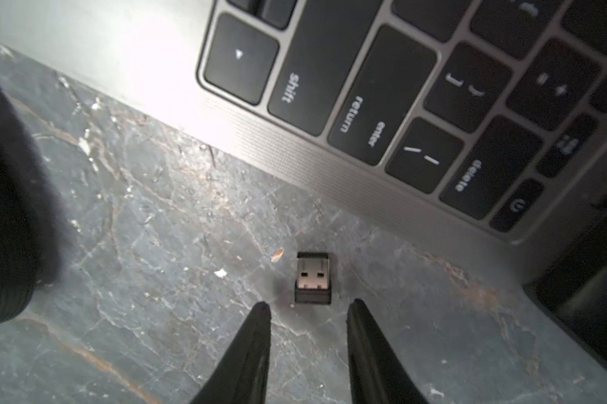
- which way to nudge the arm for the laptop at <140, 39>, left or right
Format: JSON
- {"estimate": "left"}
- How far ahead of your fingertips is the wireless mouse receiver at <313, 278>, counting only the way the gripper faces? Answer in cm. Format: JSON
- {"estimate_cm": 0.7}
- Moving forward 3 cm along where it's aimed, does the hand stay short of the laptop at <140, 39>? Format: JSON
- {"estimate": false}
